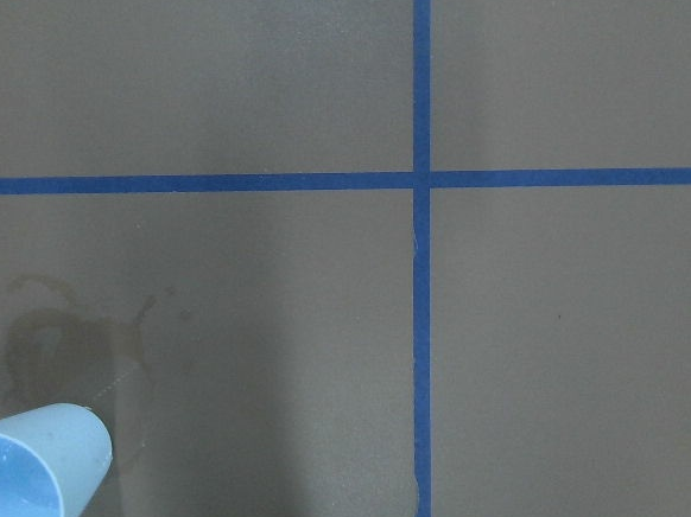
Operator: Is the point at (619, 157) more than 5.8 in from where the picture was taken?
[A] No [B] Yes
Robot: [B] Yes
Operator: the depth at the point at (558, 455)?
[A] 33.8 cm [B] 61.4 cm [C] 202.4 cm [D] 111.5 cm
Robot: [A] 33.8 cm
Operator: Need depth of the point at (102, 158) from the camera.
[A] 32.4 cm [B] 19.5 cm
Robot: [A] 32.4 cm
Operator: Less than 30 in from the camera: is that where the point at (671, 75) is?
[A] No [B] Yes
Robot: [B] Yes
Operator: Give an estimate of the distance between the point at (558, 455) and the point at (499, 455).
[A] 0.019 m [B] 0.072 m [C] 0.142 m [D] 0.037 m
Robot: [D] 0.037 m
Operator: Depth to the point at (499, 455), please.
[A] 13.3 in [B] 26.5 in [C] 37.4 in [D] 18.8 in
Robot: [A] 13.3 in
